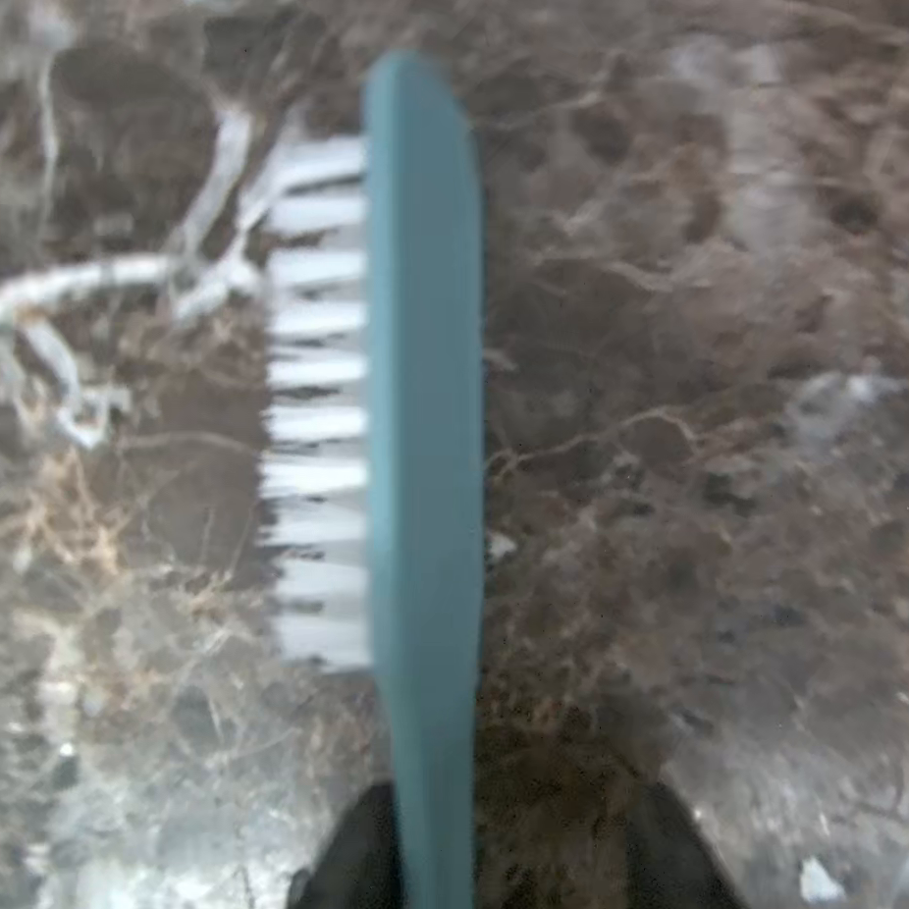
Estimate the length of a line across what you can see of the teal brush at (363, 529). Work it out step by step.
Actual size ≈ 3.4 cm
Opposite edges: (270, 530), (482, 528)
Size in pixels = √((482 − 270)² + (530 − 528)²) = 212 px
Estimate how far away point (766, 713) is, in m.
0.102
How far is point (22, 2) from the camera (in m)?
0.105
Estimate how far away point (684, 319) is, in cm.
10.5
